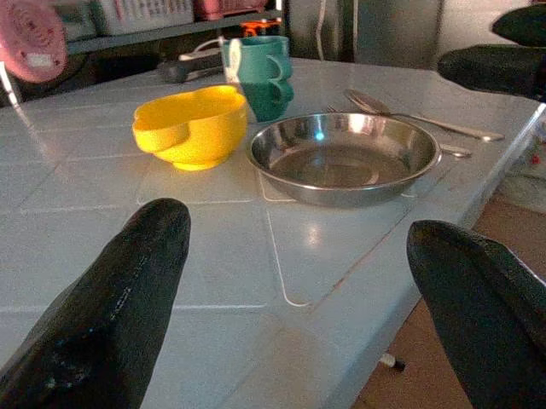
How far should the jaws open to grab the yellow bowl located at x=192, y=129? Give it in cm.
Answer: 10.3
